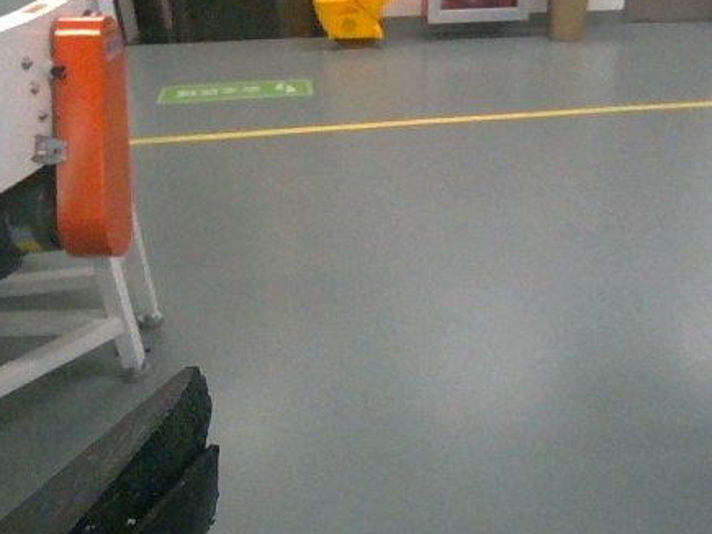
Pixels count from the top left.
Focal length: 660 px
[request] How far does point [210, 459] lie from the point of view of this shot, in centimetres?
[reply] ~10.5 cm
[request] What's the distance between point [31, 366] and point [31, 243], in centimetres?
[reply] ~32.0 cm
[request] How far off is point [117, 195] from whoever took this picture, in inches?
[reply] ~49.7 in
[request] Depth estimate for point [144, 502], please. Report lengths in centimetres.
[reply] ~8.4 cm
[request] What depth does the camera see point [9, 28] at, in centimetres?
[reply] ~108.0 cm
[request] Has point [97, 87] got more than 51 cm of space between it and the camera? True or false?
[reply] True
